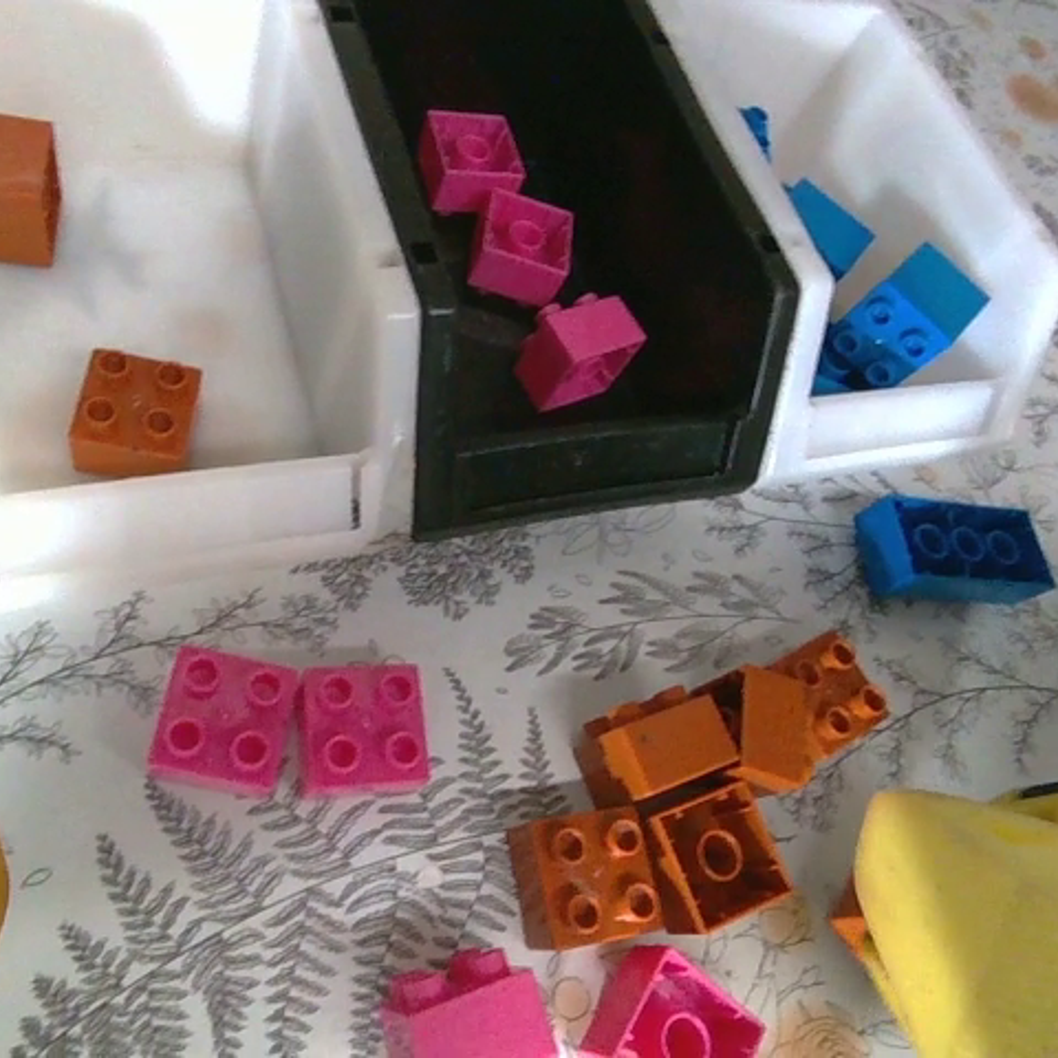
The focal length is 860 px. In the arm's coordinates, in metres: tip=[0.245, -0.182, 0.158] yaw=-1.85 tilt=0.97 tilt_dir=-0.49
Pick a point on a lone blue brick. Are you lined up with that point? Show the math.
Lone blue brick: at (955, 549)
Spot straight below the gripper: (268, 923)
Offset right in the image ≈ 0.231 m
Offset up in the image ≈ 0.119 m
Image right, in the arm's axes = (cos(yaw), sin(yaw)) = (cos(-1.85), sin(-1.85)) = (-0.276, -0.961)
Image up, in the arm's axes = (-sin(yaw), cos(yaw)) = (0.961, -0.276)
Move = offset right × image right + offset up × image up = 0.231 × (-0.276, -0.961) + 0.119 × (0.961, -0.276) = (0.051, -0.255) m
Goal = tip + move = (0.245, -0.182) + (0.051, -0.255) = (0.296, -0.437) m
Length of the move = √(0.051² + (-0.255)²) = 0.260 m
Lined up (within 0.02 m)? 0.260 ≥ 0.02, so no
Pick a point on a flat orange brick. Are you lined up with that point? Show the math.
Flat orange brick: at (135, 411)
Spot straight below the gripper: (268, 923)
Offset right in the image ≈ -0.049 m
Offset up in the image ≈ 0.130 m
Image right, in the arm's axes = (cos(yaw), sin(yaw)) = (cos(-1.85), sin(-1.85)) = (-0.276, -0.961)
Image up, in the arm's axes = (-sin(yaw), cos(yaw)) = (0.961, -0.276)
Move = offset right × image right + offset up × image up = -0.049 × (-0.276, -0.961) + 0.130 × (0.961, -0.276) = (0.138, 0.011) m
Goal = tip + move = (0.245, -0.182) + (0.138, 0.011) = (0.383, -0.171) m
Length of the move = √(0.138² + 0.011²) = 0.138 m
Lined up (within 0.02 m)? 0.138 ≥ 0.02, so no
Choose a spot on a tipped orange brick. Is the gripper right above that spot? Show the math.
Tipped orange brick: at (12, 186)
Spot straight below the gripper: (268, 923)
Offset right in the image ≈ -0.093 m
Offset up in the image ≈ 0.195 m
Image right, in the arm's axes = (cos(yaw), sin(yaw)) = (cos(-1.85), sin(-1.85)) = (-0.276, -0.961)
Image up, in the arm's axes = (-sin(yaw), cos(yaw)) = (0.961, -0.276)
Move = offset right × image right + offset up × image up = -0.093 × (-0.276, -0.961) + 0.195 × (0.961, -0.276) = (0.213, 0.036) m
Goal = tip + move = (0.245, -0.182) + (0.213, 0.036) = (0.458, -0.146) m
Length of the move = √(0.213² + 0.036²) = 0.216 m
Lined up (within 0.02 m)? 0.216 ≥ 0.02, so no
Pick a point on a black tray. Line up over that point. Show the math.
Black tray: at (583, 463)
Spot straight below the gripper: (268, 923)
Offset right in the image ≈ 0.079 m
Offset up in the image ≈ 0.121 m
Image right, in the arm's axes = (cos(yaw), sin(yaw)) = (cos(-1.85), sin(-1.85)) = (-0.276, -0.961)
Image up, in the arm's axes = (-sin(yaw), cos(yaw)) = (0.961, -0.276)
Move = offset right × image right + offset up × image up = 0.079 × (-0.276, -0.961) + 0.121 × (0.961, -0.276) = (0.094, -0.109) m
Goal = tip + move = (0.245, -0.182) + (0.094, -0.109) = (0.339, -0.291) m
Length of the move = √(0.094² + (-0.109)²) = 0.144 m
Lined up before the move (within 0.02 m)? 0.144 ≥ 0.02, so no
